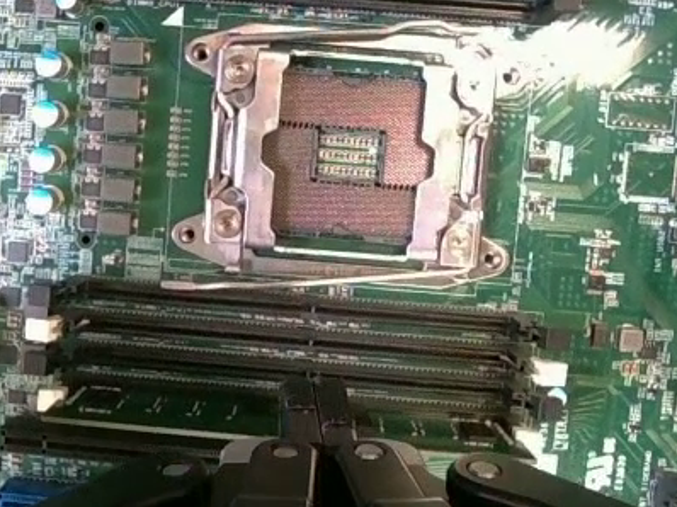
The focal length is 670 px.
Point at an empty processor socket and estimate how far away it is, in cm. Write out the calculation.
Position in the image: (344, 153)
Endpoints: (214, 139), (487, 157)
Apparent size = √((487 - 214)² + (157 - 139)²) = 274 px
Real size ≈ 8.1 cm
Distance from the camera = focal length · real size / apparent size = 670 · 8.1 / 274 = 19.8 cm
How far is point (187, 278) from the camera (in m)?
0.208
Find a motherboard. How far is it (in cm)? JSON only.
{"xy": [608, 165], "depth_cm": 20.1}
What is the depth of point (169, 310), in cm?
20.8
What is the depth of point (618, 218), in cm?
20.2
